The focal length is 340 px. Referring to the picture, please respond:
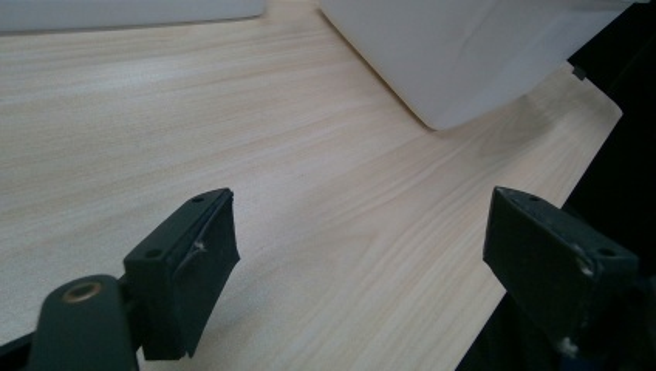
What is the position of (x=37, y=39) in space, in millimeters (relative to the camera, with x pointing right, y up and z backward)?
(-159, 80, -182)

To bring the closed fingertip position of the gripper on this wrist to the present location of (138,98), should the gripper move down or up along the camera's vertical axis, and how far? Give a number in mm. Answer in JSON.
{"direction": "up", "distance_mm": 57}

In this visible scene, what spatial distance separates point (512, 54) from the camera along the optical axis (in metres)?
0.21

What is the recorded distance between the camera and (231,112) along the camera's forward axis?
8.17 inches

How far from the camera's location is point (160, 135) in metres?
0.18

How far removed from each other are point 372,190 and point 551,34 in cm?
14.7

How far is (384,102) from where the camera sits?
0.28 m

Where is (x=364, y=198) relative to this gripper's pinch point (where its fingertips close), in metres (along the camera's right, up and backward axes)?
(0.013, -0.001, -0.098)

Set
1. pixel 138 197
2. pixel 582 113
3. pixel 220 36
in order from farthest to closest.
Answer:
pixel 582 113 > pixel 220 36 > pixel 138 197

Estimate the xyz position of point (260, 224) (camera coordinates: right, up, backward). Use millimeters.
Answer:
(-35, -20, -174)

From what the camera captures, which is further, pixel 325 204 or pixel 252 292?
pixel 325 204

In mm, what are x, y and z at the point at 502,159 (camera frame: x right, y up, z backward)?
(153, 23, -295)

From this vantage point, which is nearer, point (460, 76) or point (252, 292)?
point (252, 292)

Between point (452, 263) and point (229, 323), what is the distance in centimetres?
13.7

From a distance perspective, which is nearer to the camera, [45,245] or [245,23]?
[45,245]

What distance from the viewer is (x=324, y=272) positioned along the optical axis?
0.17m

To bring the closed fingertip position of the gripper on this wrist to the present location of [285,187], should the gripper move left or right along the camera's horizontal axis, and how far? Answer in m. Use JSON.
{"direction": "left", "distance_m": 0.034}

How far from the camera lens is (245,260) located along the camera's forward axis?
0.525 feet

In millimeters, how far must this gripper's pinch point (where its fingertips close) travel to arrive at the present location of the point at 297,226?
75

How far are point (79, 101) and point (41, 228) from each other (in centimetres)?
7.2

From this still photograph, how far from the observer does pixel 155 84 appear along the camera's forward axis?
196mm

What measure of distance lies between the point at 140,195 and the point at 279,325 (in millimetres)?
89

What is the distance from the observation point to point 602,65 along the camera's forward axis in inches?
19.65

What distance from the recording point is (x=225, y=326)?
142 mm

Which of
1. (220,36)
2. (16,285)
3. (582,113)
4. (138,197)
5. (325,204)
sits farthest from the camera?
(582,113)

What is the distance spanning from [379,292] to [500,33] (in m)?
0.17

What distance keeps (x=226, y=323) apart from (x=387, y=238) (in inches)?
3.99
